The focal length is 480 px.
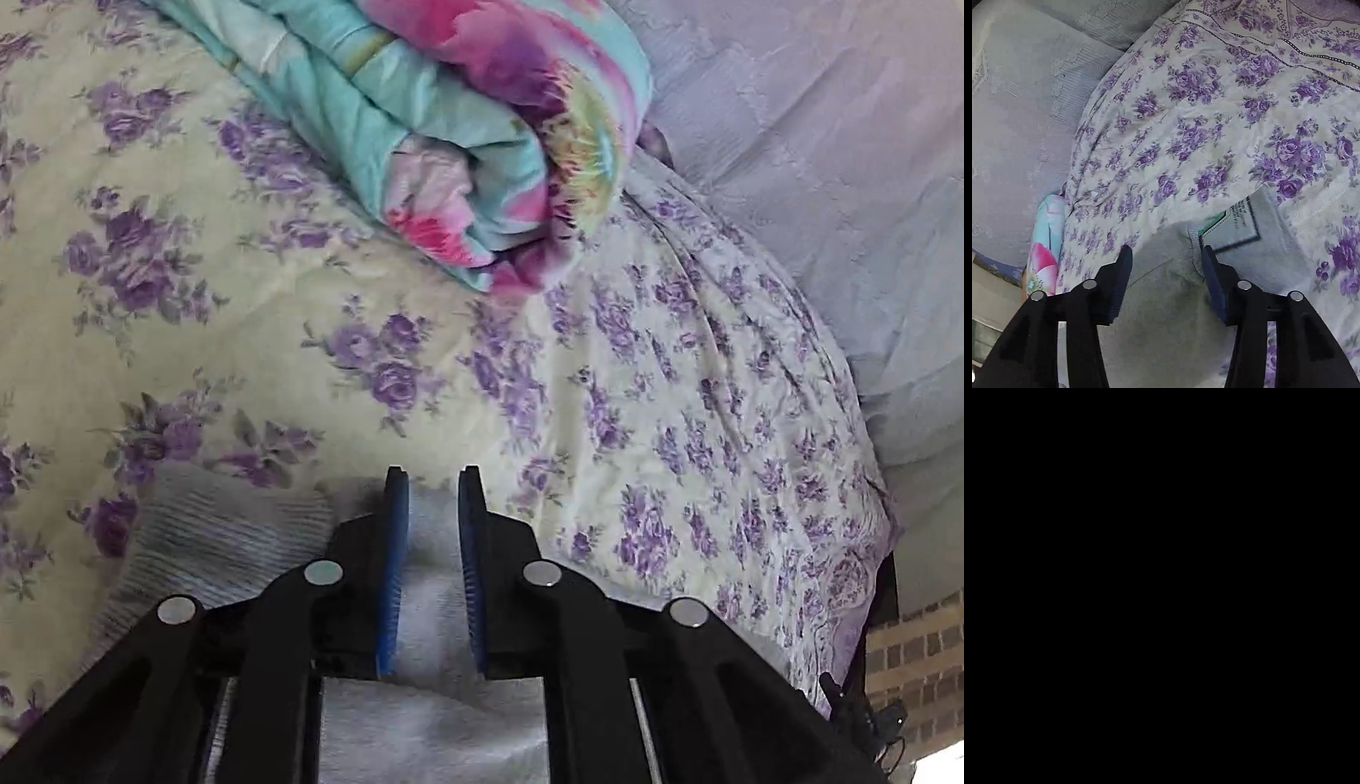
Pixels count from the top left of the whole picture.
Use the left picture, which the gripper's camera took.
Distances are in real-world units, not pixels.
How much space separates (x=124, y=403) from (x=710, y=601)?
0.407 m

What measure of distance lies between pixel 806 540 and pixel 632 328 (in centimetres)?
48.9

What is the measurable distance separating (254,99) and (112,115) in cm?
7.6

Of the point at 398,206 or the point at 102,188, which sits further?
the point at 398,206

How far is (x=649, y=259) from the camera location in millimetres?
462

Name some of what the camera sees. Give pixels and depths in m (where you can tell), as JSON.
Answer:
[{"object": "brick wall", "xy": [961, 648]}, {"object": "floral bedsheet", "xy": [50, 261], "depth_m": 0.101}, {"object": "pale lavender pillow", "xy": [823, 130]}]

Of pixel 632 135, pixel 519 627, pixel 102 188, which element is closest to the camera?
pixel 519 627

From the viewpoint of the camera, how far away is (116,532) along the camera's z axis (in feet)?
0.327

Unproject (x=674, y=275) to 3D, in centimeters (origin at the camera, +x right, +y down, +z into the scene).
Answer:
(21.4, -12.4, 48.3)

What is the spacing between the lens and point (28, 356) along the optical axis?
92 millimetres

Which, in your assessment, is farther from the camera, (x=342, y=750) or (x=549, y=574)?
(x=342, y=750)

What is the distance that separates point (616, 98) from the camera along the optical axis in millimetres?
246

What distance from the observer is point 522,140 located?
181mm

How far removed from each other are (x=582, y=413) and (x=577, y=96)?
0.177 meters

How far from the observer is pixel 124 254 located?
12.2 centimetres

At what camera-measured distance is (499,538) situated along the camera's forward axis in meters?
0.096

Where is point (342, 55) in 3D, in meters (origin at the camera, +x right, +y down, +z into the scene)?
(-0.060, -0.153, 0.170)

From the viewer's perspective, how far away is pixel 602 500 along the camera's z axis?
0.273 meters
